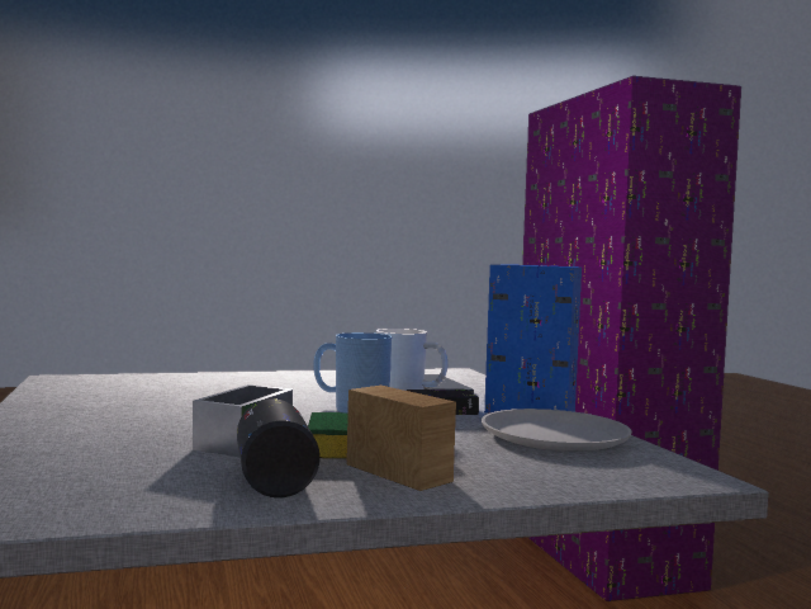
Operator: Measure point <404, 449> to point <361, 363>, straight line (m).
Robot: About 0.32 m.
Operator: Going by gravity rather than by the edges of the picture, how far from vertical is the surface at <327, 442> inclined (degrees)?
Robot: About 2 degrees.
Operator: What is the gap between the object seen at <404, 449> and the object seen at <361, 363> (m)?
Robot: About 0.22 m.
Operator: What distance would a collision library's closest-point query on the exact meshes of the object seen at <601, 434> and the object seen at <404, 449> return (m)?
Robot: About 0.15 m.
